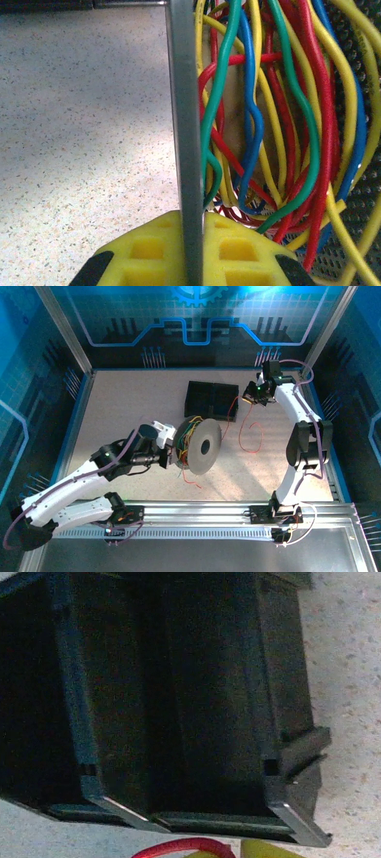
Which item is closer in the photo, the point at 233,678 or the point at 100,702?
the point at 100,702

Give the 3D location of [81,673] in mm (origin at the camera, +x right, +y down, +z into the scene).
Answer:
(-60, -23, 219)

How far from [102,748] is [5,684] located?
0.130 metres

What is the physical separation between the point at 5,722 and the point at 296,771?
23.3 cm

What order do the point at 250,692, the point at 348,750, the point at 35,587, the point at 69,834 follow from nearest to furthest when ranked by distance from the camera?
1. the point at 250,692
2. the point at 348,750
3. the point at 35,587
4. the point at 69,834

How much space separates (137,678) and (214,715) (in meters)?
0.057

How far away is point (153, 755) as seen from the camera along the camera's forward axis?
252mm

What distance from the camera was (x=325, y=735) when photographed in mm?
205

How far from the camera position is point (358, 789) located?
0.211 metres

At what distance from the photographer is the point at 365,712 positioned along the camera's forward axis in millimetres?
204

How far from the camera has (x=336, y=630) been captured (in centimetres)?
20.8

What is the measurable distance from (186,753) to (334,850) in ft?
0.380

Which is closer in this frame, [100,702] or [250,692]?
[250,692]

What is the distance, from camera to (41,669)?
0.328m

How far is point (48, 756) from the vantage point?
328mm

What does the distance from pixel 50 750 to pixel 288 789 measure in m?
0.234

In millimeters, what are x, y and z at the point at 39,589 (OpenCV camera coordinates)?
(-93, -78, 247)

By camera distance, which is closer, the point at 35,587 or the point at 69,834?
the point at 35,587

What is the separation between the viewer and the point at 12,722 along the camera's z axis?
0.308 meters

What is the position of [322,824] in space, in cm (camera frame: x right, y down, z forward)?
(8.1, 6.8, 22.8)

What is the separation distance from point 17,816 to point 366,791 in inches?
14.78

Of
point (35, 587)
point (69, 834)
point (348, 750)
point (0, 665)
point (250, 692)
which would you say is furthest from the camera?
point (69, 834)

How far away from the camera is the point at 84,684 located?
0.720ft
